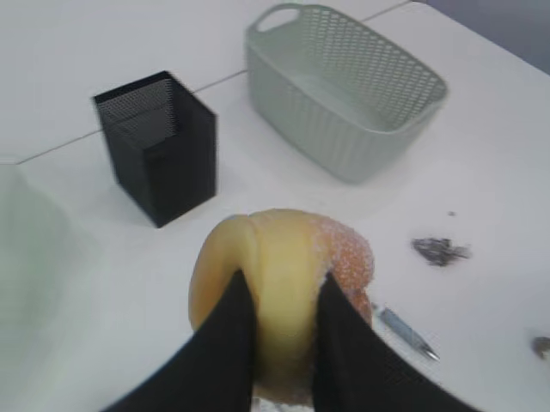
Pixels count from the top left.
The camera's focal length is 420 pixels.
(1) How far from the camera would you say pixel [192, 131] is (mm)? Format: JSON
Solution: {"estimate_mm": 343}
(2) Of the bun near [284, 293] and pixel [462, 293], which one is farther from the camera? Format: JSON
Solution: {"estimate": "pixel [462, 293]"}
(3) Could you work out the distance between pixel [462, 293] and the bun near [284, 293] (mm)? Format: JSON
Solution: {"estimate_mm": 359}
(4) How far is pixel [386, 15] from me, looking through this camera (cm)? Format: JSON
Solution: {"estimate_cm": 71.5}
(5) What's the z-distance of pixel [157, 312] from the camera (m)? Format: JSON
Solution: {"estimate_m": 0.347}
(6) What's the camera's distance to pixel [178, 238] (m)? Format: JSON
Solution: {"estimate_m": 0.392}
